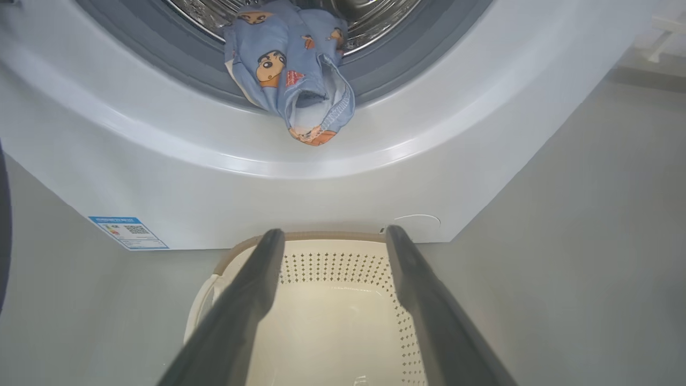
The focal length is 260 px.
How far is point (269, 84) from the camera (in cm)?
21.6
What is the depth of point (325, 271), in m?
0.446
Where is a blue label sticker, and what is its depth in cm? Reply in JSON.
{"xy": [128, 234], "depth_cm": 39.2}
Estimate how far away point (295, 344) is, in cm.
41.7
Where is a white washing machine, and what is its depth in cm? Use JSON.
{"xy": [332, 199], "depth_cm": 36.2}
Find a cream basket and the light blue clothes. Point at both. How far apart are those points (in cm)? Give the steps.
Cream basket: pixel (332, 321), depth ≈ 44.2 cm
Light blue clothes: pixel (292, 69), depth ≈ 20.4 cm
Gap across the image ≈ 30.2 cm
Depth gap = 44.2 - 20.4 = 23.8 cm
Straight-line distance = sqrt(gap across the image^2 + depth gap^2) = sqrt(30.2^2 + 23.8^2) = 38.5 cm
